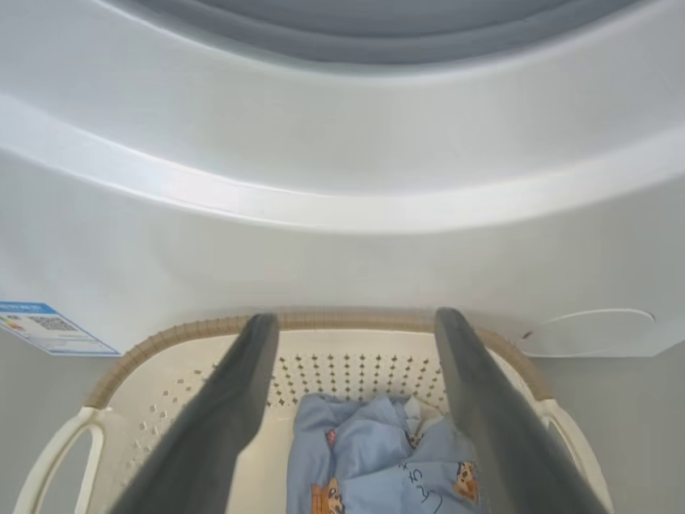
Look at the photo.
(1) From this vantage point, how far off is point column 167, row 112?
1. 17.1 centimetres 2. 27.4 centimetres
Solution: 1.
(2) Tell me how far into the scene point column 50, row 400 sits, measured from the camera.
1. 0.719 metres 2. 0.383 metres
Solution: 2.
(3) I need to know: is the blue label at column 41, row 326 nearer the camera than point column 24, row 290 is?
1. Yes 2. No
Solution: 2.
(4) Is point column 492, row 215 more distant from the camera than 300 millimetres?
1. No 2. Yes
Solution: 1.
